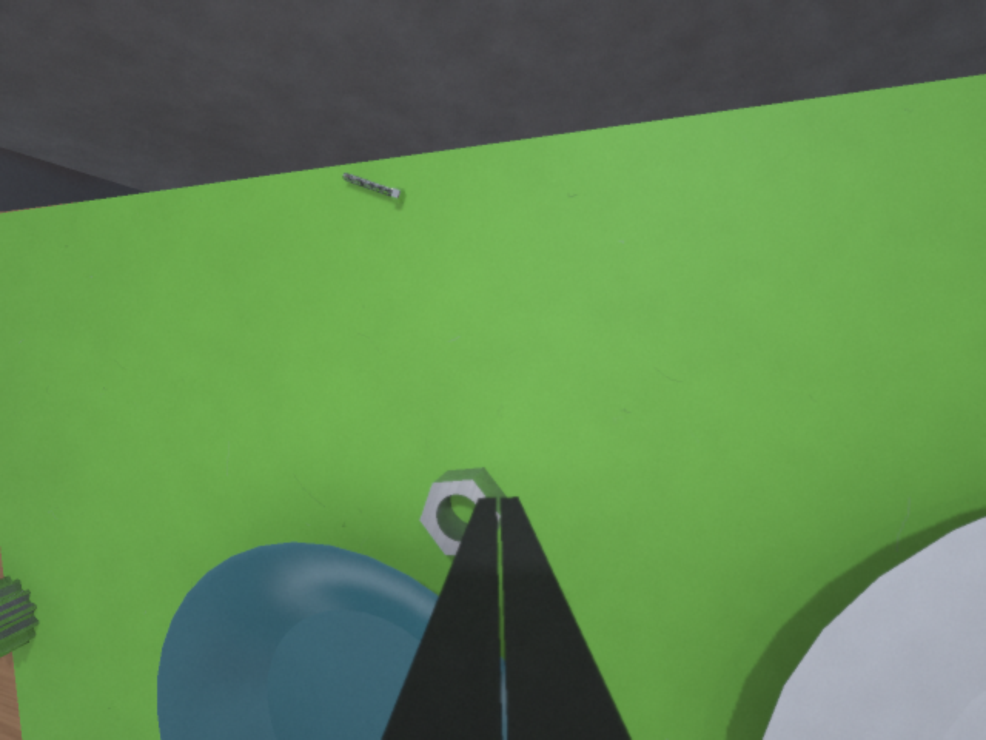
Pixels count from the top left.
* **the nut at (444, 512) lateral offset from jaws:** Left: 1.9 cm
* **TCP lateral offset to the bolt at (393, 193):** Left: 3.7 cm
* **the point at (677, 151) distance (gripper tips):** 12.2 cm
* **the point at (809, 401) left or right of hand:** Right
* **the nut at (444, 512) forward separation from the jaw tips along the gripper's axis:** 2.3 cm
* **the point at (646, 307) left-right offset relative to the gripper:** Right: 4.7 cm
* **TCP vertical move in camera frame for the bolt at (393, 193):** Up
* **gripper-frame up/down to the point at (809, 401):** Up: 3.0 cm
